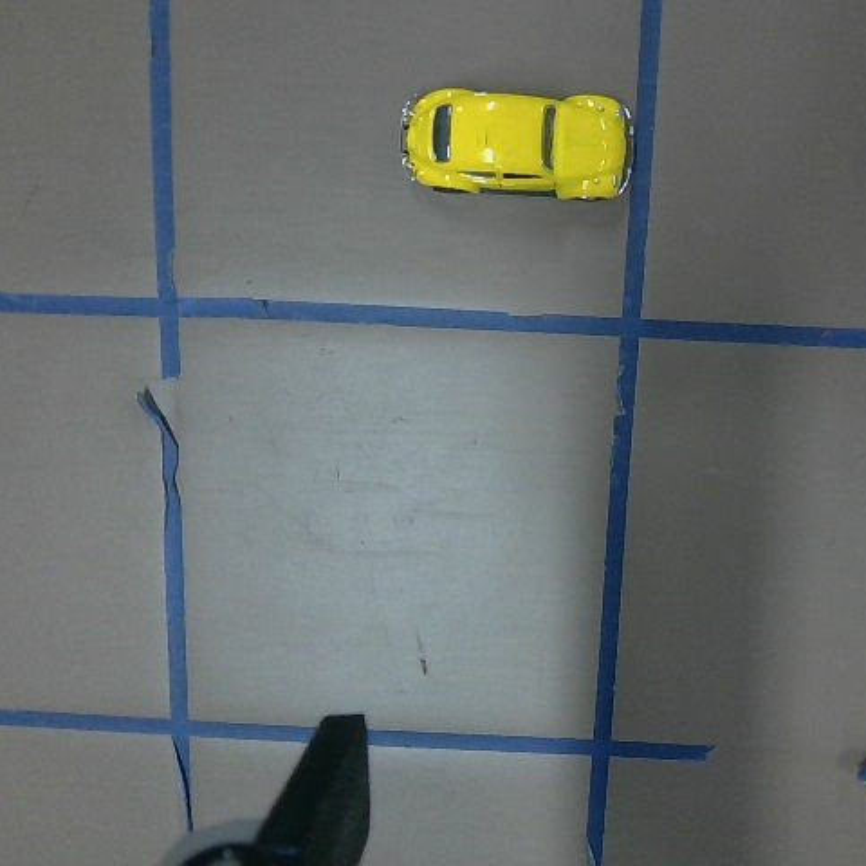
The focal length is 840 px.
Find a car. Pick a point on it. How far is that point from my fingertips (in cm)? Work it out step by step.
Where the fingertips would meet: pixel (616, 736), depth ≈ 16.0 cm
Car: pixel (468, 139), depth ≈ 39.2 cm
Ahead = object depth - fingertip depth = 39.2 - 16.0 = 23.2 cm
Right of the fingertips ≈ -5.2 cm
Down from the fingertips ≈ -19.6 cm
Straight-line distance = √(ahead² + right² + down²) = √(23.2² + (-5.2)² + (-19.6)²) = 30.8 cm
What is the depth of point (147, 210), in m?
0.430
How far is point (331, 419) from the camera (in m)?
0.449
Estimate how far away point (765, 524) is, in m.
0.458
